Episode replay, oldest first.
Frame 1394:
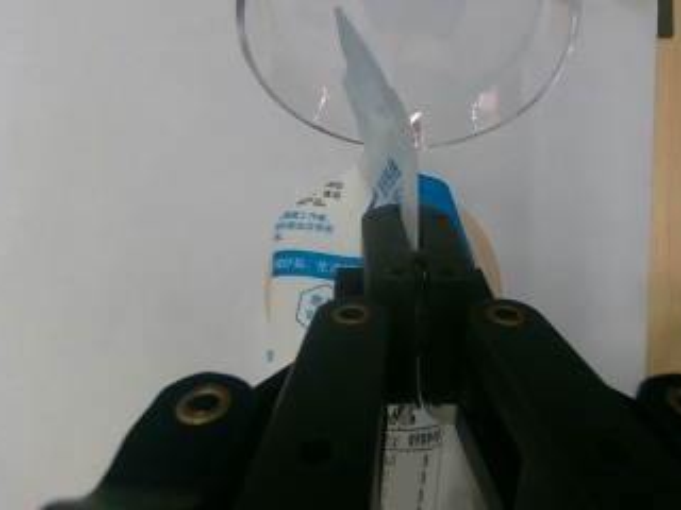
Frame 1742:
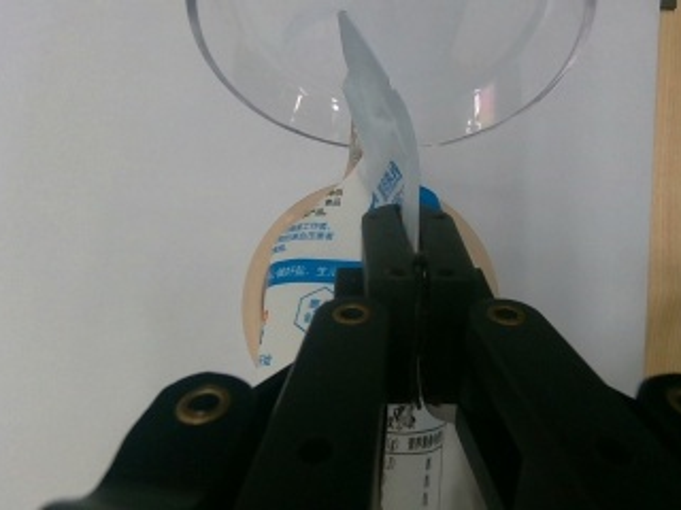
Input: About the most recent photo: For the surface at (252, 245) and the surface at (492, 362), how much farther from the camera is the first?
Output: 17.4 centimeters
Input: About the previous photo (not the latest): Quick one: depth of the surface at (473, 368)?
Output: 7.8 centimeters
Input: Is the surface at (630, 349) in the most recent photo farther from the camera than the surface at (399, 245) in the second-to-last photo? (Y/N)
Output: Y
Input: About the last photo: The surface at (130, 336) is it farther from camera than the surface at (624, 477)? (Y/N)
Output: Y
